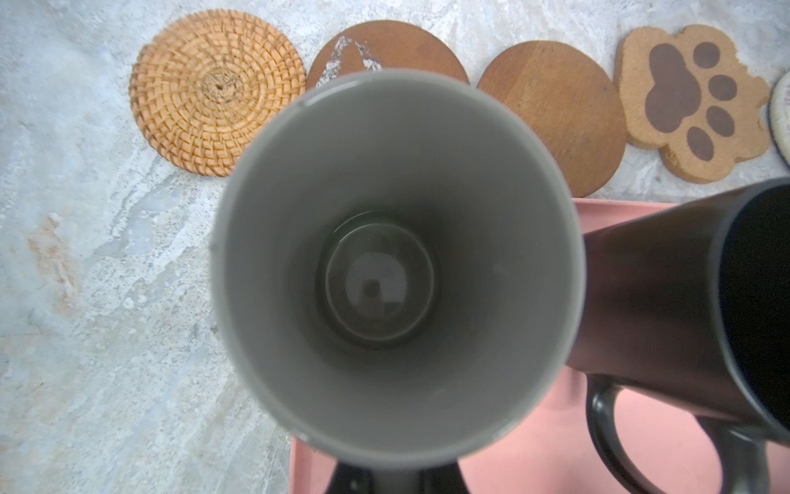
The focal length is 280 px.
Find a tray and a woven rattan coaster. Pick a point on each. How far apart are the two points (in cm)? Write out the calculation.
Tray: pixel (544, 458), depth: about 16.5 cm
Woven rattan coaster: pixel (218, 73), depth: about 17.6 cm
Difference in the image plane: about 30.0 cm
Depth difference = 17.6 - 16.5 = 1.1 cm
Total distance = sqrt(difference in the image plane^2 + depth difference^2) = sqrt(30.0^2 + 1.1^2) = 30.0 cm
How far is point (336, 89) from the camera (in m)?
0.062
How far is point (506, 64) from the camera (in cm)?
18.9
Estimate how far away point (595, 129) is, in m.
0.188
